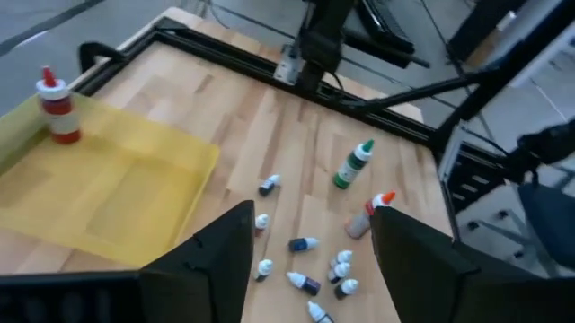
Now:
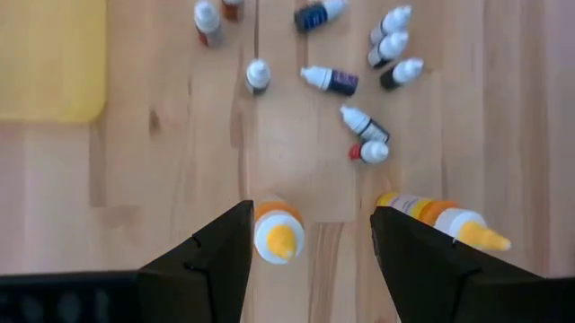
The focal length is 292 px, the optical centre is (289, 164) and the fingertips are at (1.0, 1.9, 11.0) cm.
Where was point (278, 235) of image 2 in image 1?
out of view
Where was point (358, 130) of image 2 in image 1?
[317, 319]
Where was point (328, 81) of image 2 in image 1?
[302, 282]
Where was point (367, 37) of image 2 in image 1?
[328, 263]
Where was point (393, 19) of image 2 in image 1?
[342, 255]
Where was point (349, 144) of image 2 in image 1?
out of view
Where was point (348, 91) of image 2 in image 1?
[313, 292]
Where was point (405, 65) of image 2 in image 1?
[348, 282]
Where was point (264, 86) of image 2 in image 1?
[266, 276]
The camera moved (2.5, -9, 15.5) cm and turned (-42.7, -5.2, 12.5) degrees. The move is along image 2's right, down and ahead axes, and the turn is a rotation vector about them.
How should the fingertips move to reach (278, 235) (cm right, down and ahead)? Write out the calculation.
Same point in image 1: out of view, so can't triangulate
Depth ≈ 14.7 cm
Right of the camera = (x − centre x) × depth ÷ focal length = (278 − 289) × 14.7 ÷ 292 = -0.6 cm
Down from the camera = (y − centre y) × depth ÷ focal length = (235 − 164) × 14.7 ÷ 292 = 3.6 cm
From the fingertips = (right, down, depth) − fingertips = (-0.6, 3.6, 14.7) − (1.0, 1.9, 11.0) = (-1.6, 1.7, 3.7) cm
If I closed now, would that point be between the fingertips? no
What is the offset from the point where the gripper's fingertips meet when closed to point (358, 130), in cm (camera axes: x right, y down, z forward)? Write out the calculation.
Same point in image 1: (317, 319)
Lens distortion: small
Corrected for the turn = (317, 319) rotated by (42.7, 5.2, -12.5) degrees = (349, 77)
Parallax in y = 77 − 130 = -53 px
Pixels from centre = 77 − 164 = -87 px
Depth = (focal length × move down − pixels from centre × move ahead) ÷ parallax = (292 × (-9) − (-87) × 15.5) ÷ (-53) = (-2628 − (-1348.5)) ÷ (-53) = -1279.5 ÷ (-53) = 24.1 cm
Right of the camera = (x − centre x) × depth ÷ focal length = (358 − 289) × 24.1 ÷ 292 = 5.7 cm
Down from the camera = (y − centre y) × depth ÷ focal length = (130 − 164) × 24.1 ÷ 292 = -2.8 cm
From the fingertips = (right, down, depth) − fingertips = (5.7, -2.8, 24.1) − (1.0, 1.9, 11.0) = (4.7, -4.7, 13.1) cm
If I closed now, would that point be between the fingertips? no
